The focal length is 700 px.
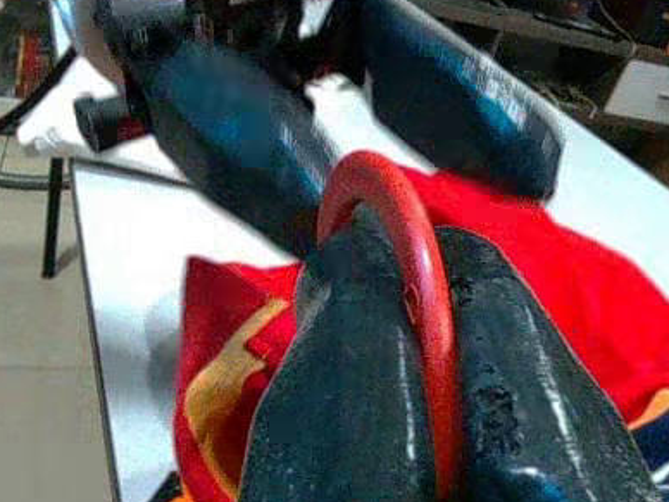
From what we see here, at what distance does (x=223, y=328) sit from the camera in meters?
0.244

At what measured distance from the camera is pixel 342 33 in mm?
177

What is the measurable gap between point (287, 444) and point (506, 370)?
20 mm

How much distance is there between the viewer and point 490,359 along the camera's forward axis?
0.064m

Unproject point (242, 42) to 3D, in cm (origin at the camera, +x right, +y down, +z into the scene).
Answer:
(-2.2, -5.0, 16.4)

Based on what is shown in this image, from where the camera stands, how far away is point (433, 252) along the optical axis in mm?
70

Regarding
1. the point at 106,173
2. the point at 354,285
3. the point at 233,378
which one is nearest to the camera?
the point at 354,285

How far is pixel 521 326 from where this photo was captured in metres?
0.066

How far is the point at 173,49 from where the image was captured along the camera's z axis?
14.4 centimetres

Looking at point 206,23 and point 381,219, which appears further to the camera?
point 206,23

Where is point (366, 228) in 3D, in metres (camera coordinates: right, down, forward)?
(0.004, -0.003, 0.082)

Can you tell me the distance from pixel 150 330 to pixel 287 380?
356mm

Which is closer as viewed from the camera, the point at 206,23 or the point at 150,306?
the point at 206,23

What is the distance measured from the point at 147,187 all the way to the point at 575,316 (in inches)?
12.37

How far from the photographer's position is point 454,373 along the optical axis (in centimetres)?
6.5

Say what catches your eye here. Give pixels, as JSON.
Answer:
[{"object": "red hanger", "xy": [407, 233]}]

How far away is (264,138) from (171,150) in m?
0.028

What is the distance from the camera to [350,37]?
6.97 inches
